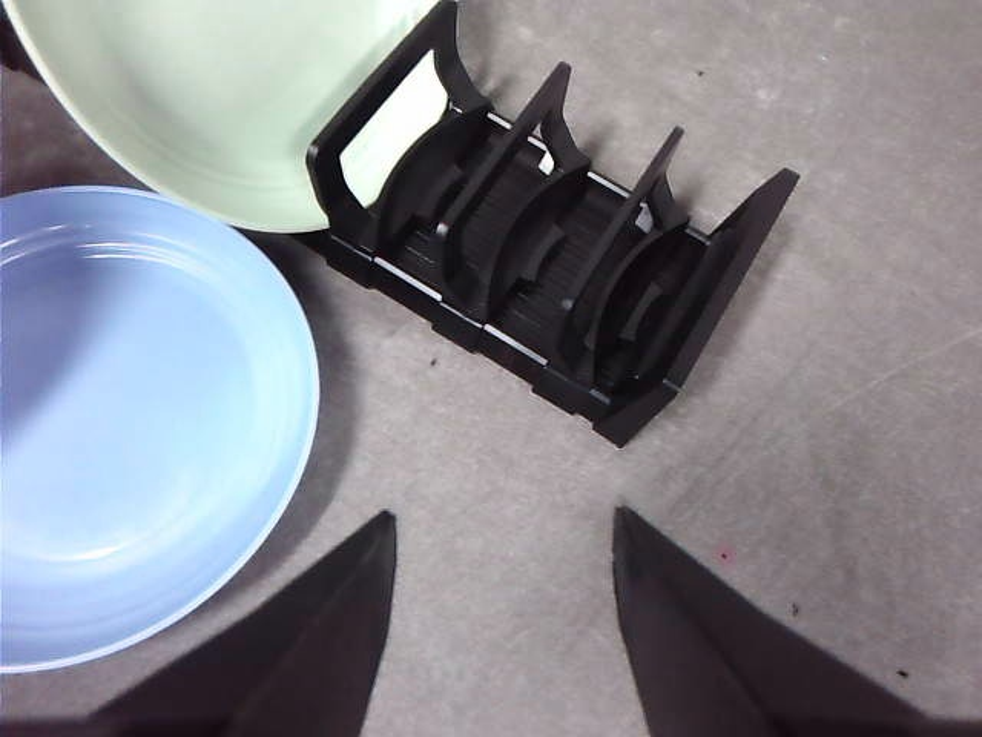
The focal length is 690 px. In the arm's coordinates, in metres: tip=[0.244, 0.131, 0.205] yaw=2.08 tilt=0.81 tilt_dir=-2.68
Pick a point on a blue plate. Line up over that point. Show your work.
Blue plate: at (123, 415)
Spot straight below the gripper: (475, 623)
Offset right in the picture ≈ -0.153 m
Offset up in the picture ≈ 0.081 m
Picture right, in the arm's axes = (cos(yaw), sin(yaw)) = (cos(2.08), sin(2.08)) = (-0.487, 0.873)
Picture up, in the arm's axes = (-sin(yaw), cos(yaw)) = (-0.873, -0.487)
Move = offset right × picture right + offset up × picture up = -0.153 × (-0.487, 0.873) + 0.081 × (-0.873, -0.487) = (0.004, -0.173) m
New position = tip + move = (0.244, 0.131) + (0.004, -0.173) = (0.248, -0.042) m
Distance to move = √(0.004² + (-0.173)²) = 0.173 m
Lined up to begin with (within 0.02 m)? 0.173 ≥ 0.02, so no
